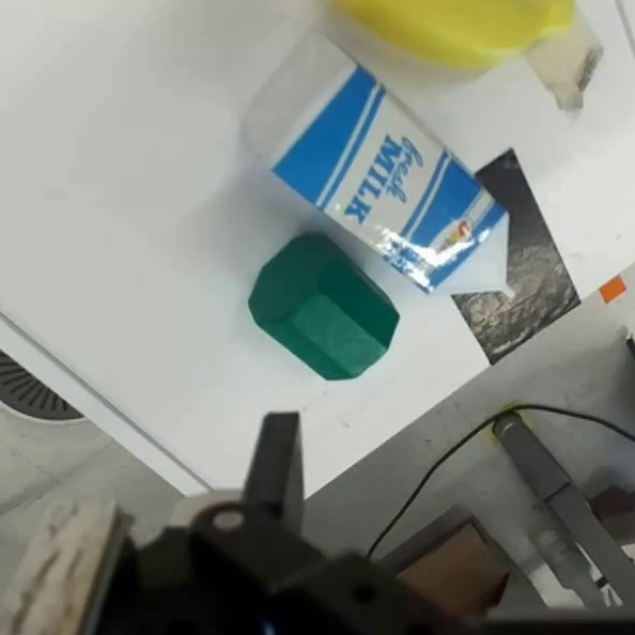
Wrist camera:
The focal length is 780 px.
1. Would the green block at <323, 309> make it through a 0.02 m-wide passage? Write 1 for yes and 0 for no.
0
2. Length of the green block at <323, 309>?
The actual length of the green block at <323, 309> is close to 0.054 m.
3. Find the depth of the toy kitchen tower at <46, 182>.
The estimated depth of the toy kitchen tower at <46, 182> from the camera is 0.248 m.
